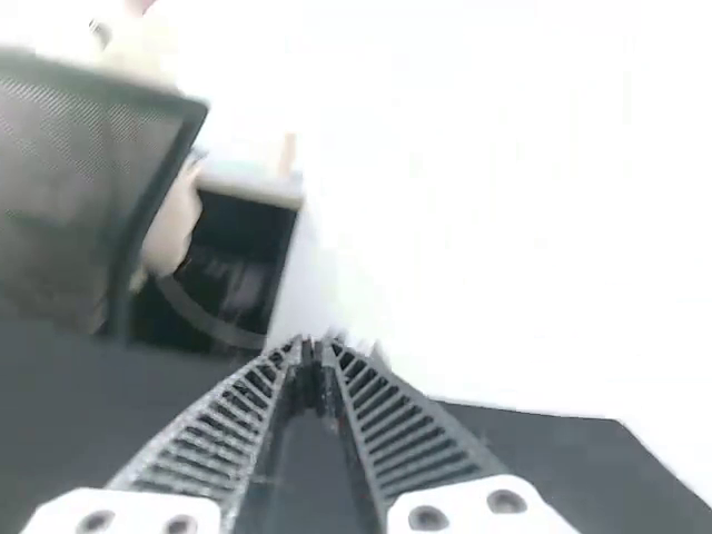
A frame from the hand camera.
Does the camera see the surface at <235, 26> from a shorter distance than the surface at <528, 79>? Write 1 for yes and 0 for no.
0

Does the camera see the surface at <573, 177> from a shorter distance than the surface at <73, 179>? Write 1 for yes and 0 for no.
1

